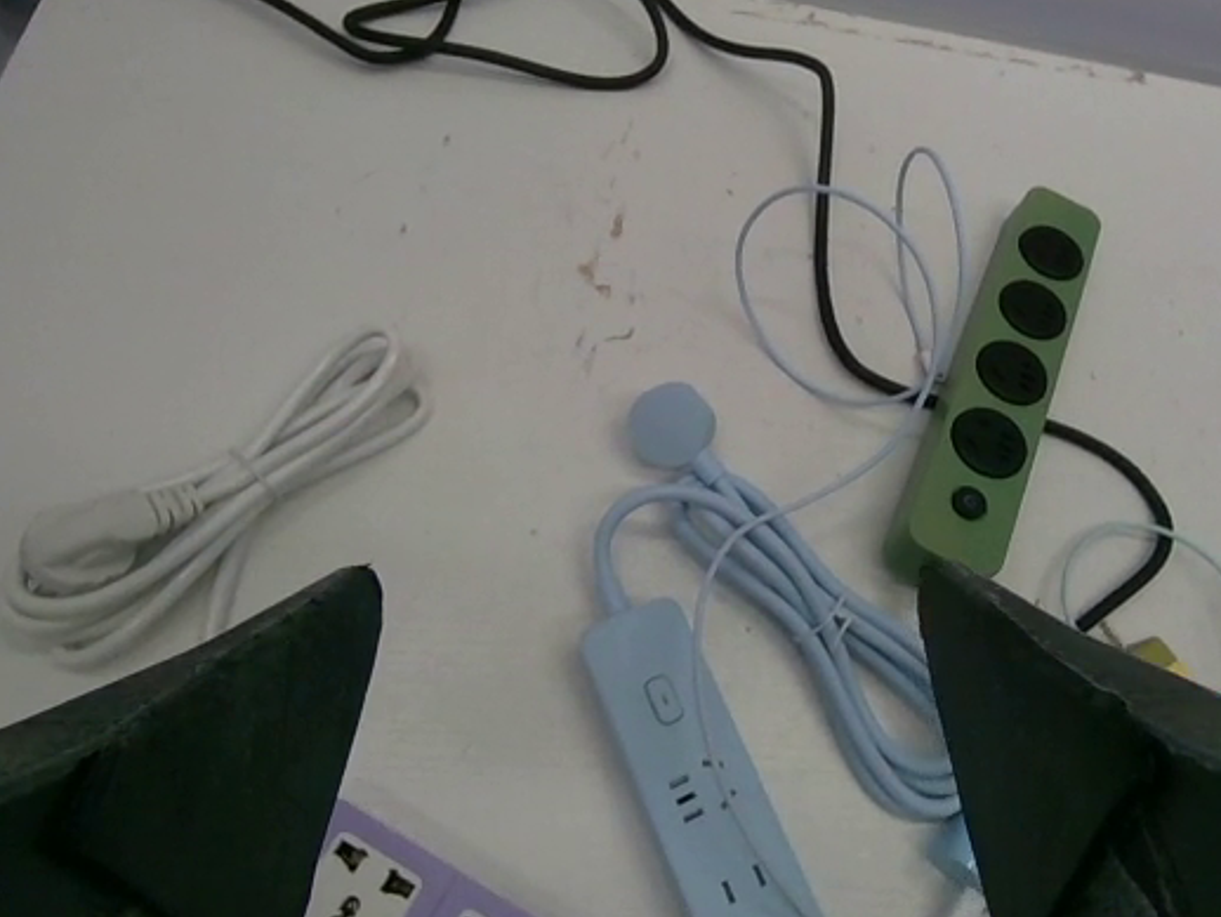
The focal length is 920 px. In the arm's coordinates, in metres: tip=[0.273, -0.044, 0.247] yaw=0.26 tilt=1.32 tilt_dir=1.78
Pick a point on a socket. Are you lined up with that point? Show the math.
Socket: pixel (1000, 375)
Where the gripper would land if lowered straight down: (569, 761)
Offset right in the picture ≈ 0.192 m
Offset up in the picture ≈ 0.174 m
Picture right, in the arm's axes = (cos(yaw), sin(yaw)) = (cos(0.26), sin(0.26)) = (0.966, 0.257)
Picture up, in the arm's axes = (-sin(yaw), cos(yaw)) = (-0.257, 0.966)
Move = offset right × picture right + offset up × picture up = 0.192 × (0.966, 0.257) + 0.174 × (-0.257, 0.966) = (0.141, 0.217) m
Goal = tip + move = (0.273, -0.044) + (0.141, 0.217) = (0.414, 0.173) m
Length of the move = √(0.141² + 0.217²) = 0.259 m
Lined up (within 0.02 m)? 0.259 ≥ 0.02, so no
